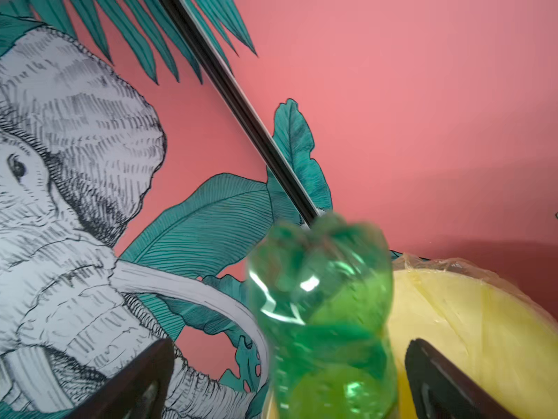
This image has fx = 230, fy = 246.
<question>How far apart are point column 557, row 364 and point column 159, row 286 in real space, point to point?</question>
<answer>around 58 cm</answer>
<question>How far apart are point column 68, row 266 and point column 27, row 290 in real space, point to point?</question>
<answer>around 7 cm</answer>
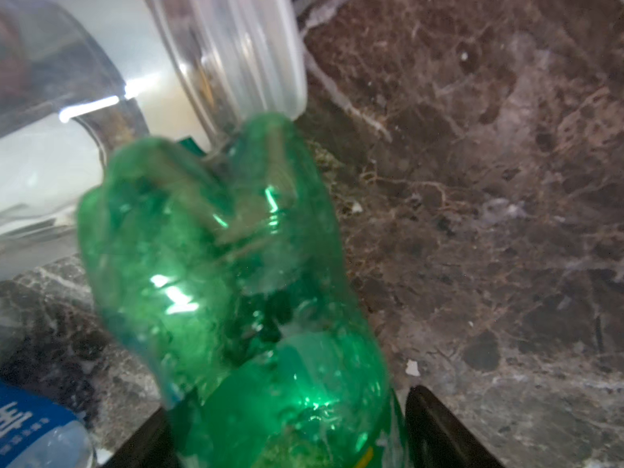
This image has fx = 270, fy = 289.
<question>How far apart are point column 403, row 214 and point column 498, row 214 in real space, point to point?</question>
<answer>around 4 cm</answer>
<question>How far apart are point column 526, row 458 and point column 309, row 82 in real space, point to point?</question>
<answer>around 18 cm</answer>
